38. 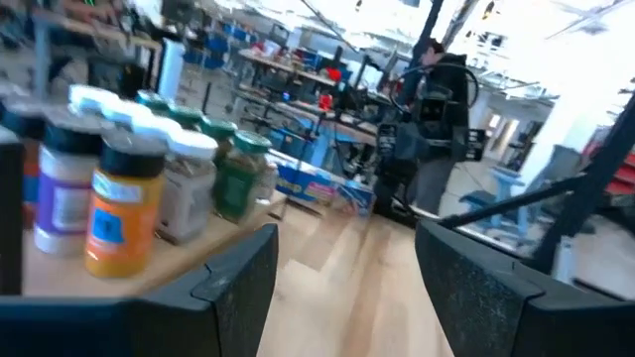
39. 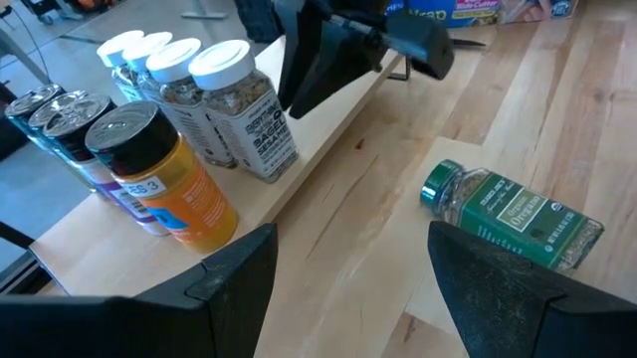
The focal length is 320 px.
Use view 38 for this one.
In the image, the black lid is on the left.
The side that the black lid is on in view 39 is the left.
